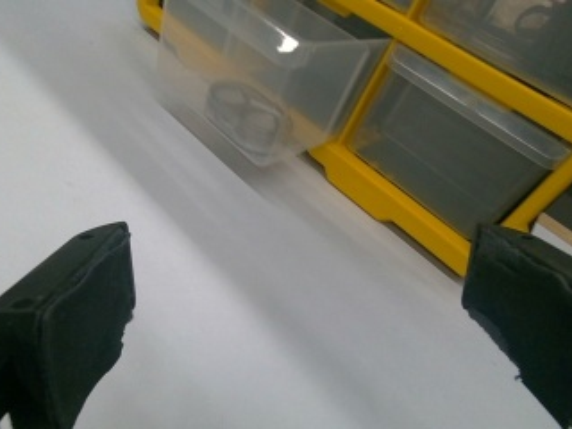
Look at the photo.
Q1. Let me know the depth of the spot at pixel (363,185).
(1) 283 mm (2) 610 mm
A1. 1

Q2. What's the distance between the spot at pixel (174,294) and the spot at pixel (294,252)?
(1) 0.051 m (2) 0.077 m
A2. 2

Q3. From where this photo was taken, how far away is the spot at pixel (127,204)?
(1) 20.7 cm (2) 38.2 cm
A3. 1

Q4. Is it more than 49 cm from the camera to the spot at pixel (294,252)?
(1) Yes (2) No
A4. 2

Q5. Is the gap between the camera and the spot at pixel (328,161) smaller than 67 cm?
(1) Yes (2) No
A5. 1

